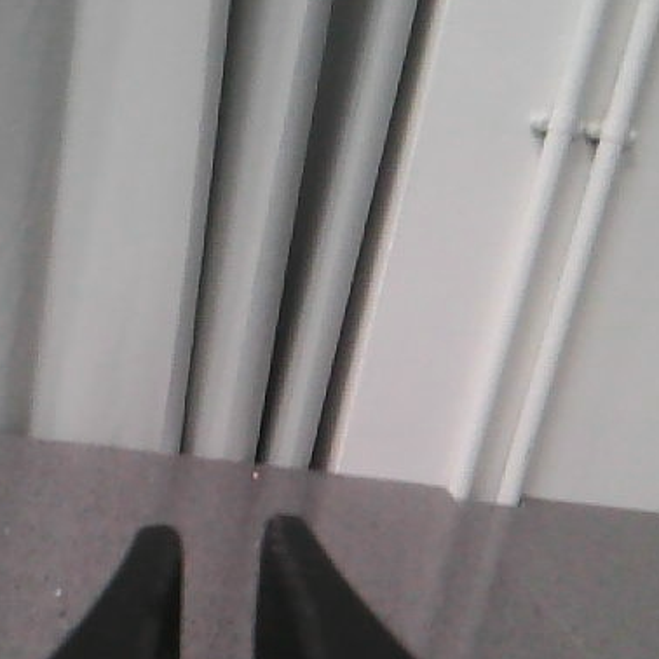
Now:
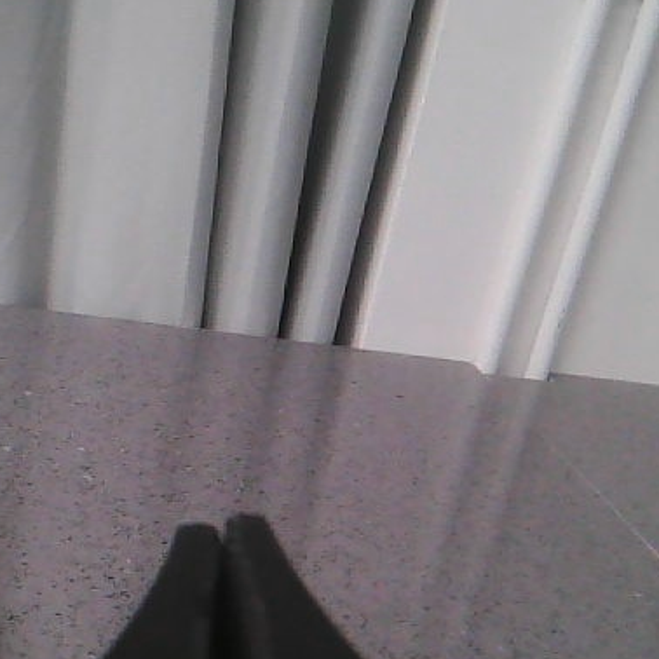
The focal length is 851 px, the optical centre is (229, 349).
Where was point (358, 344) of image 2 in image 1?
[333, 468]
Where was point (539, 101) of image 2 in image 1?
[499, 242]
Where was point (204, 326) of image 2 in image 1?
[183, 452]
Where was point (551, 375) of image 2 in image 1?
[522, 500]
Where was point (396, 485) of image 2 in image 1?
hidden
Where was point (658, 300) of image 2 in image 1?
[621, 426]
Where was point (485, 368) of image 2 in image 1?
[458, 494]
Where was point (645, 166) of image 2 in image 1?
[602, 301]
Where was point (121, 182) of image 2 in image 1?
[103, 314]
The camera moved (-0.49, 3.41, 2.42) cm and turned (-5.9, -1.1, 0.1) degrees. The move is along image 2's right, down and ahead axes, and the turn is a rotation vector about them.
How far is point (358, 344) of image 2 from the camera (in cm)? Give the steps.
Same point in image 1: (333, 468)
Lens distortion: small
Corrected for the turn = (333, 468) rotated by (5.9, 1.1, -0.1) degrees = (349, 380)
Disparity in y = 380 - 344 = 36 px
Pixels from centre = 380 - 349 = 31 px
Depth = (focal length * move down - pixels from centre * move ahead) / disparity = (851 * 3.41 - 31 * 2.42) / 36 = (2901.91 - 75.02) / 36 = 2826.89 / 36 = 78.5 cm
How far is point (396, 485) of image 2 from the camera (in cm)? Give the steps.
Same point in image 1: hidden, so can't triangulate
Depth: about 54.4 cm
